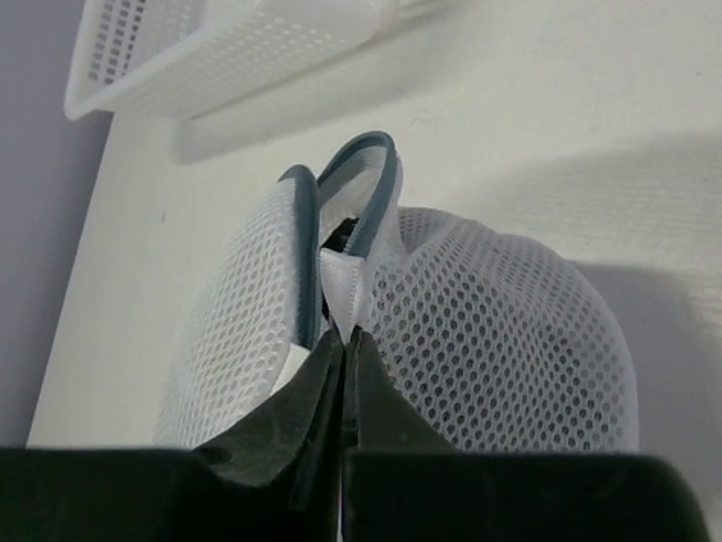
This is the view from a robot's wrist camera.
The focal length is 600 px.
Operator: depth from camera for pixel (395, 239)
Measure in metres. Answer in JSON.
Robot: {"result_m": 0.161}
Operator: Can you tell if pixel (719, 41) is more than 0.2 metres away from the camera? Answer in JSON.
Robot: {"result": true}
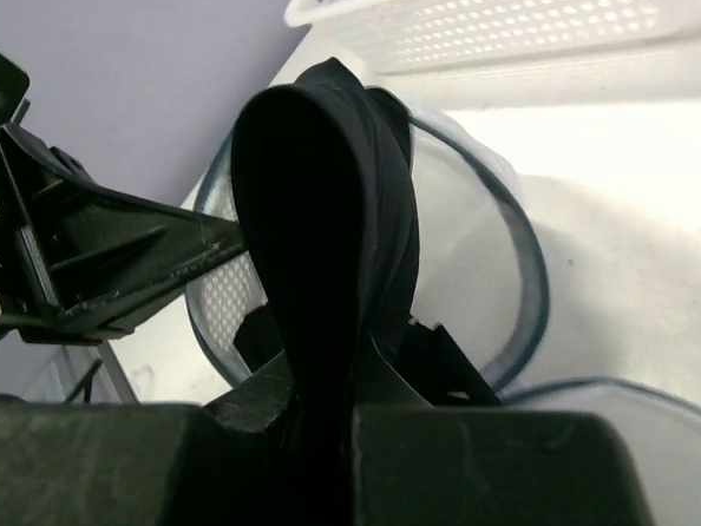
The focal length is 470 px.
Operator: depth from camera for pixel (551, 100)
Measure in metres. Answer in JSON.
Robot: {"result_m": 0.329}
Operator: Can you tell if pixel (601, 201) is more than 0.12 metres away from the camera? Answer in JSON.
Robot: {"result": true}
